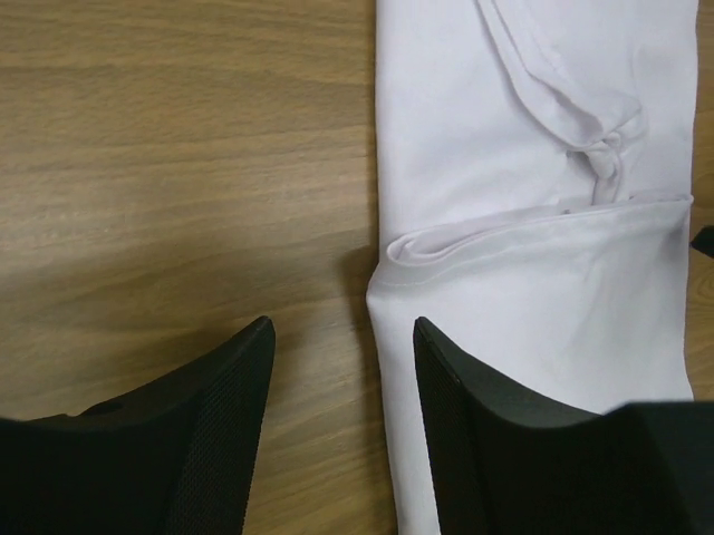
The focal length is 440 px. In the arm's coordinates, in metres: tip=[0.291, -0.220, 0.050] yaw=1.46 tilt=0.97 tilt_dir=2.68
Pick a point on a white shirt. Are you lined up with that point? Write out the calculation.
White shirt: pixel (469, 162)
Spot straight below the gripper: (307, 319)
Error right in the image ≈ 0.075 m
Error up in the image ≈ 0.070 m
Image right, in the arm's axes = (cos(yaw), sin(yaw)) = (cos(1.46), sin(1.46)) = (0.111, 0.994)
Image up, in the arm's axes = (-sin(yaw), cos(yaw)) = (-0.994, 0.111)
Move = error right · image right + error up · image up = 0.075 · (0.111, 0.994) + 0.070 · (-0.994, 0.111) = (-0.061, 0.082) m
Goal = tip + move = (0.291, -0.220) + (-0.061, 0.082) = (0.230, -0.138) m
Distance to move = √((-0.061)² + 0.082²) = 0.102 m
Lined up (within 0.02 m)? 0.102 ≥ 0.02, so no
